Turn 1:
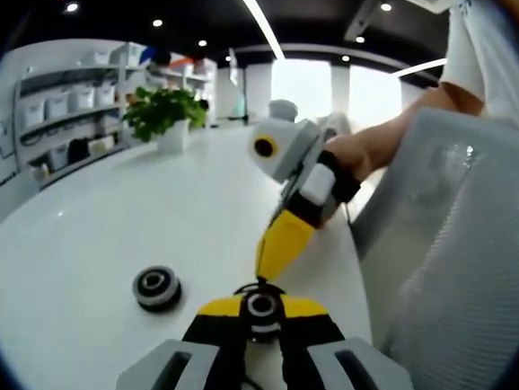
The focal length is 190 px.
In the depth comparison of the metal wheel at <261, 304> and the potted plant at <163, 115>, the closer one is the metal wheel.
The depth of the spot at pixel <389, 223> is 18.4cm.
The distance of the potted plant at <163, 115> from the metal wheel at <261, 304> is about 73.0cm.
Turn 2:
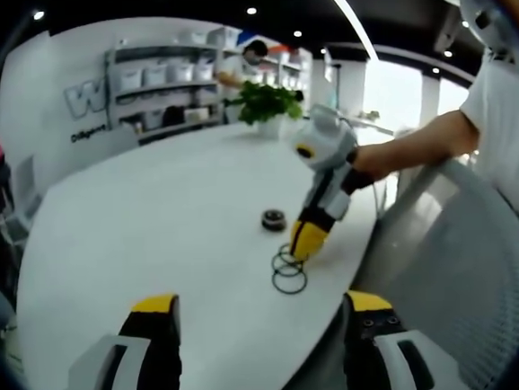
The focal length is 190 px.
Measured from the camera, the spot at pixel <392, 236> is 26.2cm away.
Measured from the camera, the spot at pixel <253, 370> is 12.1cm away.
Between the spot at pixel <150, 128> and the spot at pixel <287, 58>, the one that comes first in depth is the spot at pixel <150, 128>.
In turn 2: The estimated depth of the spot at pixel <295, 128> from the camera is 127.3cm.
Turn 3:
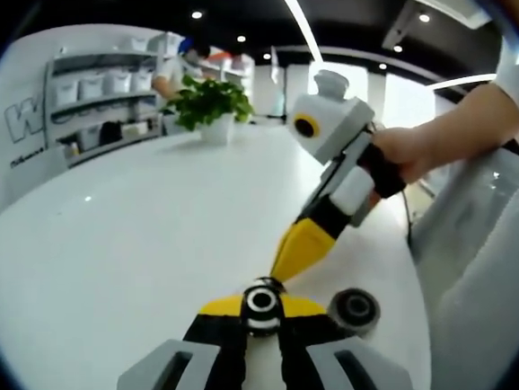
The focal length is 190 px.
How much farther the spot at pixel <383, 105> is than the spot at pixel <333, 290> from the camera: 360.5cm.
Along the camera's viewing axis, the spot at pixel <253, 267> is 17.0cm out.
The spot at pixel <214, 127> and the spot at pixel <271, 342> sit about 74.8cm from each other.
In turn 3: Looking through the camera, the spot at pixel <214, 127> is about 72.2cm away.
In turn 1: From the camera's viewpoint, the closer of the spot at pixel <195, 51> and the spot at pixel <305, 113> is the spot at pixel <195, 51>.
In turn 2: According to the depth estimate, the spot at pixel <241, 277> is 22.6cm from the camera.
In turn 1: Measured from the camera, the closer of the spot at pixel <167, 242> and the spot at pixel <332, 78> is the spot at pixel <167, 242>.
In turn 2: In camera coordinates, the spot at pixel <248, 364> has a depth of 12.7cm.
